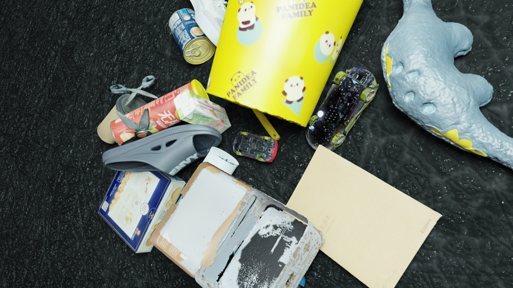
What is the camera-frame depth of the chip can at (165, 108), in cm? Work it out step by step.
Edges: (110, 135), (205, 90)
Actual size across the view ≈ 23.1 cm
Size in the image = √((205 - 110)² + (135 - 90)²) = 105 px
Focal length ≈ 370 px
Distance from the camera = focal length · actual size / size in the image = 370 · 23.1 / 105 = 81.4 cm
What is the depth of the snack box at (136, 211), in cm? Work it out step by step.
Edges: (175, 176), (136, 253)
Actual size across the view ≈ 19.8 cm
Size in the image = √((175 - 136)² + (253 - 176)²) = 86 px
Distance from the camera = focal length · actual size / size in the image = 370 · 19.8 / 86 = 85.2 cm
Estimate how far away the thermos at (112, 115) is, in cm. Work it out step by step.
Edges: (137, 96), (102, 140)
Actual size across the view ≈ 14.0 cm
Size in the image = √((137 - 102)² + (140 - 96)²) = 56 px
Distance from the camera = focal length · actual size / size in the image = 370 · 14.0 / 56 = 92.5 cm
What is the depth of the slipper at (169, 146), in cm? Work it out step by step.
Edges: (111, 169), (217, 130)
Actual size across the view ≈ 23.2 cm
Size in the image = √((217 - 111)² + (169 - 130)²) = 113 px
Distance from the camera = focal length · actual size / size in the image = 370 · 23.2 / 113 = 76.0 cm
